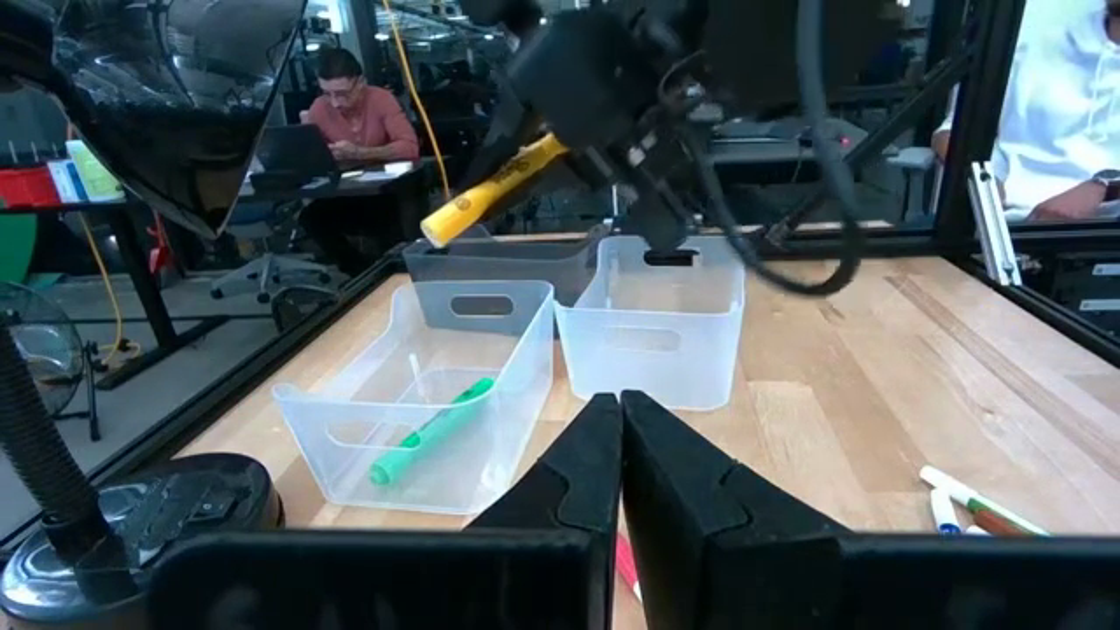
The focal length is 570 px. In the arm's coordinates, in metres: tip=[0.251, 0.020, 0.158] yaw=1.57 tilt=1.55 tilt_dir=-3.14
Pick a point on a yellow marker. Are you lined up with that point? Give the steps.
Yellow marker: at (490, 184)
Spot straight below the gripper: below the image
Error right in the image ~ -0.055 m
Error up in the image ~ 0.245 m
Image right, in the arm's axes = (cos(yaw), sin(yaw)) = (cos(1.57), sin(1.57)) = (0.001, 1.000)
Image up, in the arm's axes = (-sin(yaw), cos(yaw)) = (-1.000, 0.001)
Move = error right * image right + error up * image up = -0.055 * (0.001, 1.000) + 0.245 * (-1.000, 0.001) = (-0.245, -0.055) m
New position = tip + move = (0.251, 0.020) + (-0.245, -0.055) = (0.006, -0.035) m
Distance to move = sqrt((-0.245)**2 + (-0.055)**2) = 0.251 m
Lined up (within 0.02 m)? 0.251 >= 0.02, so no
